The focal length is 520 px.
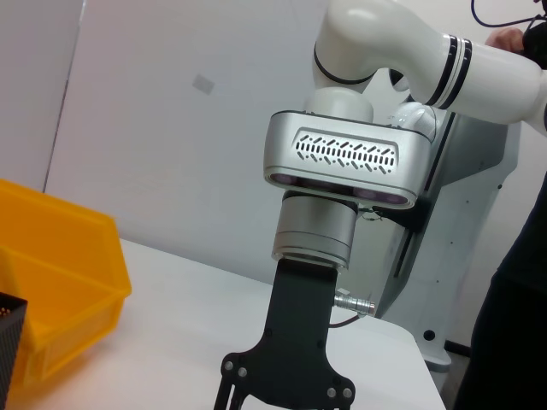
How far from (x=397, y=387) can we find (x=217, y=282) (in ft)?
0.925

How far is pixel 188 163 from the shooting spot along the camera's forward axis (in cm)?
80.8

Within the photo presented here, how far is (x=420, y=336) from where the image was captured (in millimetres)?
2042

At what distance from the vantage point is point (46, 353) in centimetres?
36.4

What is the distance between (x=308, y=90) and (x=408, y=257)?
138.2cm

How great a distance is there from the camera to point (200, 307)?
63.9cm

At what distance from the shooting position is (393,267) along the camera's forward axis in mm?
2094

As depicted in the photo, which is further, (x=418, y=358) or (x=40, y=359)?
(x=418, y=358)

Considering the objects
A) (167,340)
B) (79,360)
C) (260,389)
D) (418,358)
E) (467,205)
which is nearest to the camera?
(260,389)

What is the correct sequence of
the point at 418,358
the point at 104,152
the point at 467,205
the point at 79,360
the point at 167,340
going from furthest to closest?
the point at 467,205 > the point at 104,152 > the point at 418,358 > the point at 167,340 > the point at 79,360

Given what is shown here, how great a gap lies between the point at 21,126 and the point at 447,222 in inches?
63.39

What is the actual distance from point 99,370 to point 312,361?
0.672ft

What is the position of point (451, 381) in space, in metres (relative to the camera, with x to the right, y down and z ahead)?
(0.897, 0.852, 2.565)

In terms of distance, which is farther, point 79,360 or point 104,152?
point 104,152

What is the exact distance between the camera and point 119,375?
1.497 feet

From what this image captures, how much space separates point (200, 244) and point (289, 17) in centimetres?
37.1

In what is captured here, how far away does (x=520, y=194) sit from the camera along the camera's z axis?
8.907ft

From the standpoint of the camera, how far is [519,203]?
2.724 m

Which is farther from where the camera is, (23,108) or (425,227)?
(425,227)

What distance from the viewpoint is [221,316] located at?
0.632 metres

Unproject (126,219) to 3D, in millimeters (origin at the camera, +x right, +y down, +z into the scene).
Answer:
(-222, 19, 825)

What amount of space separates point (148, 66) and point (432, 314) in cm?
161.0

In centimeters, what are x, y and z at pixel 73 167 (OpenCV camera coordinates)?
(-30.0, -6.1, 81.3)
